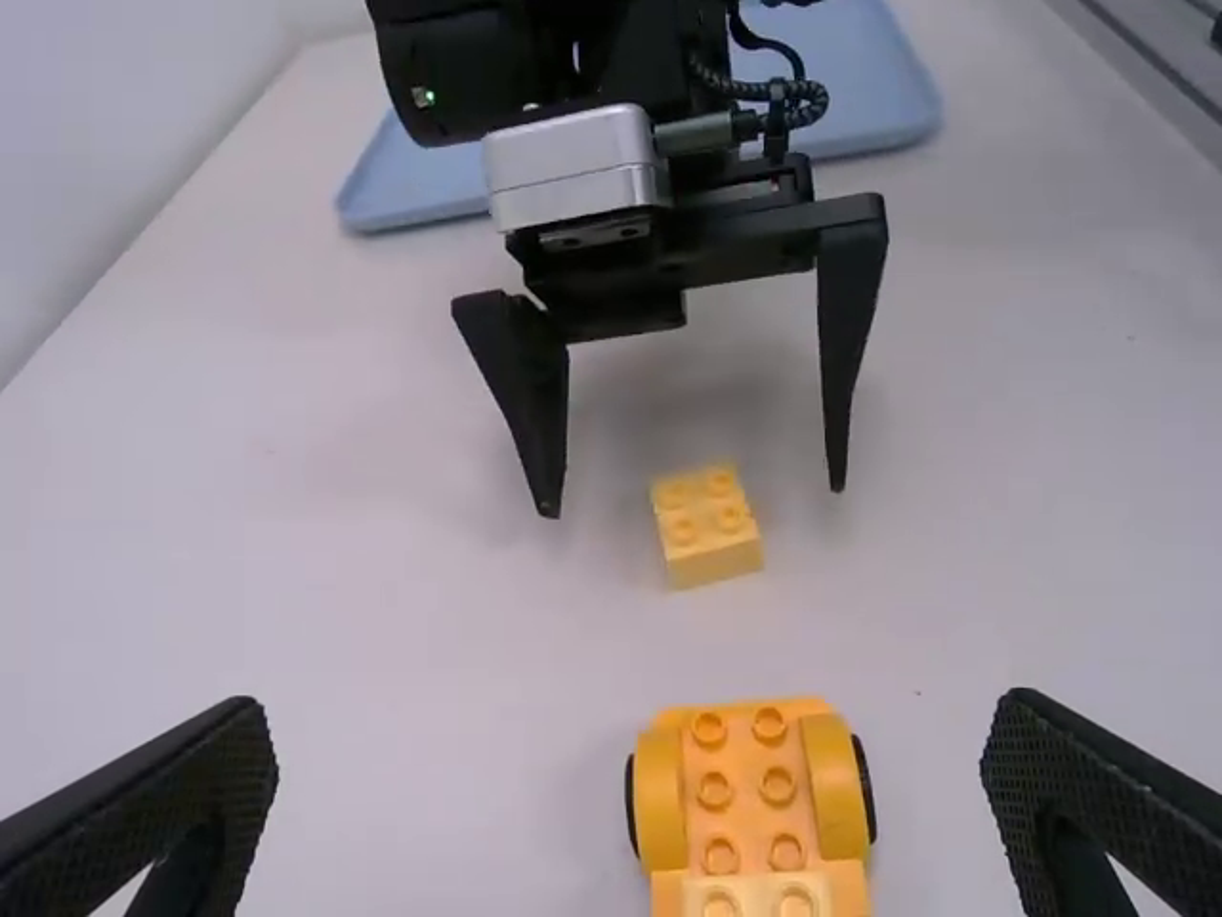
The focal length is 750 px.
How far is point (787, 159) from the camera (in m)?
0.23
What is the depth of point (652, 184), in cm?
17.9
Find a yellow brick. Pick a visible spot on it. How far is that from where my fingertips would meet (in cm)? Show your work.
Where the fingertips would meet: at (631, 736), depth: about 9.5 cm
Yellow brick: at (707, 524), depth: about 25.1 cm
Forward = object depth - fingertip depth = 25.1 - 9.5 = 15.6 cm
Right of the fingertips: about 2.6 cm
Down from the fingertips: about -1.5 cm
Distance = sqrt(forward^2 + right^2 + down^2) = sqrt(15.6^2 + 2.6^2 + (-1.5)^2) = 15.9 cm
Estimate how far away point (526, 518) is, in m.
0.29
